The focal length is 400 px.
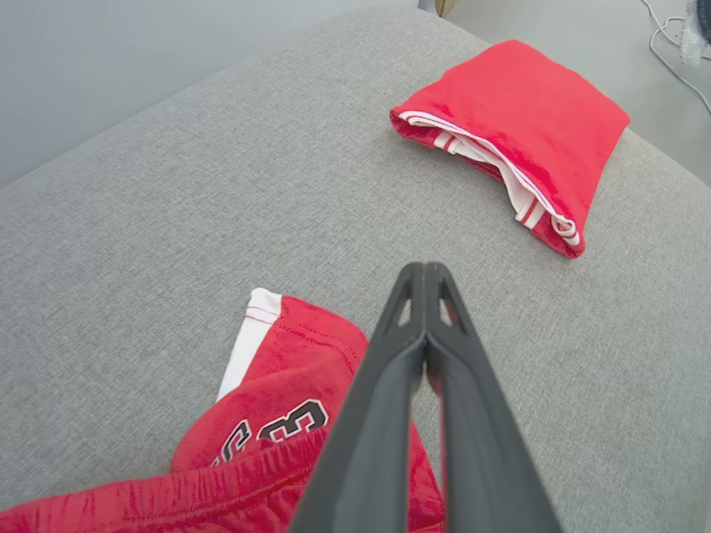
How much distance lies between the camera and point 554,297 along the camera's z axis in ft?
0.860

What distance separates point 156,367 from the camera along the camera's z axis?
0.706 ft

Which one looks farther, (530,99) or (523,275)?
(530,99)

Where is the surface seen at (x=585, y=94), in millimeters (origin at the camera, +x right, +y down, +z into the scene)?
(224, -170, 355)

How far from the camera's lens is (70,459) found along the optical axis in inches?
7.57

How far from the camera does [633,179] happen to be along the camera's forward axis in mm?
340

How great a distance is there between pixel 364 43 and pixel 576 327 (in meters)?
0.335

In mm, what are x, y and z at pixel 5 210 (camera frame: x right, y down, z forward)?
(-216, -35, 267)

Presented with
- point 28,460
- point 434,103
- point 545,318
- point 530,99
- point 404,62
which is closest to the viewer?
point 28,460

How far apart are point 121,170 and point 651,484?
39.7 cm

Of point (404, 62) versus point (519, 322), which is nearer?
point (519, 322)

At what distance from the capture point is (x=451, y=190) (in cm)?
29.6

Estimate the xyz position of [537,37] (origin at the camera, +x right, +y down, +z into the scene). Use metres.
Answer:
(0.573, -0.727, 1.158)

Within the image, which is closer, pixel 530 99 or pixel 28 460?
pixel 28 460

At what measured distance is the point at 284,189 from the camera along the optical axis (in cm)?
28.2

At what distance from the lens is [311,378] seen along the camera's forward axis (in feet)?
0.639

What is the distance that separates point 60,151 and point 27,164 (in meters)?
0.039

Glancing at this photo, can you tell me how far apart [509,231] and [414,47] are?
0.239 metres

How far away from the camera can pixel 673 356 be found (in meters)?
0.260

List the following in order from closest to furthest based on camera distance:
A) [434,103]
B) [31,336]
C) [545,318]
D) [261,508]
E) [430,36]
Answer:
[261,508]
[31,336]
[545,318]
[434,103]
[430,36]

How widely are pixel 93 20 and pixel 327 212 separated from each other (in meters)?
0.430

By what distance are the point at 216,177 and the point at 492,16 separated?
4.191ft

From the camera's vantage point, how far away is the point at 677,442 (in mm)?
233
